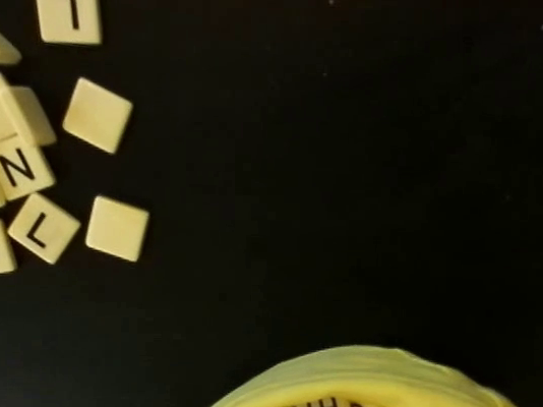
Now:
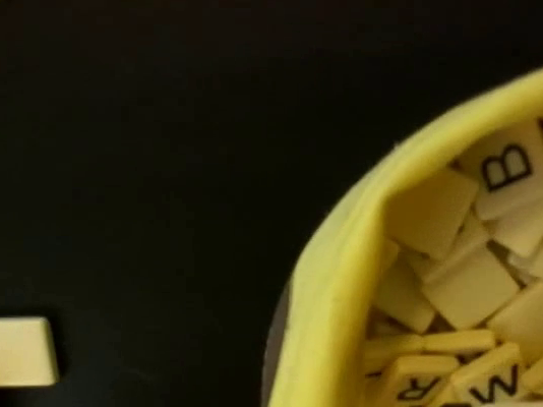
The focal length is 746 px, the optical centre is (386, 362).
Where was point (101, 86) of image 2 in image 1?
[75, 325]
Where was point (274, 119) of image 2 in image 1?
[187, 351]
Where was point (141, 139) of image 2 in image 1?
[100, 357]
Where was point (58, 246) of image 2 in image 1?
out of view
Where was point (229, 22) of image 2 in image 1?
[160, 294]
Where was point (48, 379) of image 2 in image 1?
out of view
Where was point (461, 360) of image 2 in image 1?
out of view
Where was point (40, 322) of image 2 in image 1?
out of view
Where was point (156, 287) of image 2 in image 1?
out of view
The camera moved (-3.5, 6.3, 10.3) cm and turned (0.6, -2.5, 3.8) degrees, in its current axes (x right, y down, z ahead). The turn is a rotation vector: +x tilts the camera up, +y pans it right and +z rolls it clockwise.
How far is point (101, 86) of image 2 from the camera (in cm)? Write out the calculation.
Same point in image 1: (75, 325)
Lens distortion: small
Corrected for the turn = (75, 325) rotated by (-0.6, 2.5, -3.8) degrees = (111, 353)
Disparity in y = 353 - 86 = 267 px
Pixels from centre = 353 - 362 = -9 px
Depth = (focal length * move down - pixels from centre * move ahead) / disparity = (746 * 6.3 - (-9) * 10.3) / 267 = (4699.8 - (-92.7)) / 267 = 4792.5 / 267 = 17.9 cm
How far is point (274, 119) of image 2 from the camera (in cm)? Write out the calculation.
Same point in image 1: (187, 351)
Lens distortion: small
Corrected for the turn = (187, 351) rotated by (-0.6, 2.5, -3.8) degrees = (221, 371)
Disparity in y = 371 - 119 = 252 px
Pixels from centre = 371 - 362 = 9 px
Depth = (focal length * move down - pixels from centre * move ahead) / disparity = (746 * 6.3 - 9 * 10.3) / 252 = (4699.8 - 92.7) / 252 = 4607.1 / 252 = 18.3 cm
